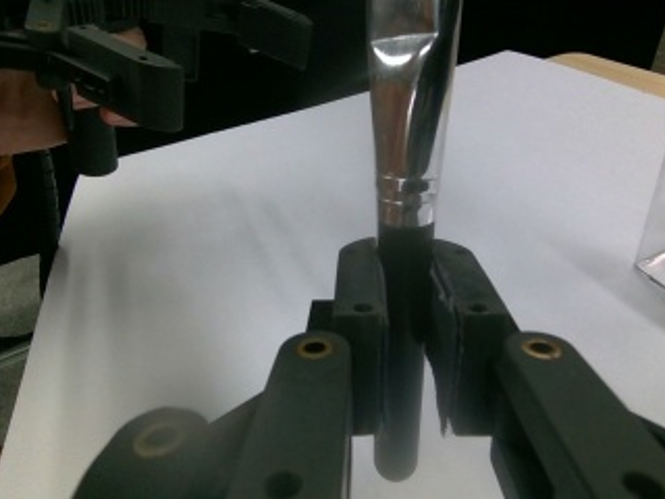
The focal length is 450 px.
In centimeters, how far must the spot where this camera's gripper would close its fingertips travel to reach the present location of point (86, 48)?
12.5

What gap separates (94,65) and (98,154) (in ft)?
0.425

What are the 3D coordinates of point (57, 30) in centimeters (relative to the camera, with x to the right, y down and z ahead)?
(-8.8, -7.0, 14.9)

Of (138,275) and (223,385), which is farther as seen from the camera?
(138,275)

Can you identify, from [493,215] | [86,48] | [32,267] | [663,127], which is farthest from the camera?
[32,267]

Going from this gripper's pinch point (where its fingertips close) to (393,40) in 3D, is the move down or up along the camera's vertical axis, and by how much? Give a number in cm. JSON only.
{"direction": "up", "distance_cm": 4.0}

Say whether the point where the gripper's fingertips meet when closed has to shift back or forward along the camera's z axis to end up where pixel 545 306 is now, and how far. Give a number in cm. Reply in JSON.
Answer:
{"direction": "forward", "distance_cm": 10.7}

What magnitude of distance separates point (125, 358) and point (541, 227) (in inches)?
9.73

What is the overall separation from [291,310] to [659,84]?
1.500ft

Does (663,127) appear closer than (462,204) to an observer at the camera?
No

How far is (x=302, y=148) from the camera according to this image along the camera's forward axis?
41.2cm

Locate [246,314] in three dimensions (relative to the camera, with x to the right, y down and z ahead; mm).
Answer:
(-48, 37, 255)

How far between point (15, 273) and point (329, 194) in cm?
162.3

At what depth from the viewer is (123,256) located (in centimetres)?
32.3

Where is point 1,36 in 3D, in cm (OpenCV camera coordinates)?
(-10.7, -6.9, 15.2)

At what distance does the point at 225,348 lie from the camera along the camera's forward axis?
239 mm

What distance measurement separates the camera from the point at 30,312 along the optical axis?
1.385m

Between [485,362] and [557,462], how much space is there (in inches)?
0.99

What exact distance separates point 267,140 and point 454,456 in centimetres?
34.6

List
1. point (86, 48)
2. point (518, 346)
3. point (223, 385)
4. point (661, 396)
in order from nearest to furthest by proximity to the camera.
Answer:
point (518, 346) < point (86, 48) < point (661, 396) < point (223, 385)

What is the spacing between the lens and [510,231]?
26.9cm

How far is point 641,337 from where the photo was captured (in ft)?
0.635

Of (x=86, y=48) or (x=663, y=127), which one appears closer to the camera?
(x=86, y=48)

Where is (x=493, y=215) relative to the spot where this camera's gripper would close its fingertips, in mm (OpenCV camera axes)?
(87, -30, 172)

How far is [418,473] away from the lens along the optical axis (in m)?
0.169

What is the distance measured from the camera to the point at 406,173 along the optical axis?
0.076 meters

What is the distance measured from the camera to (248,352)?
234 mm
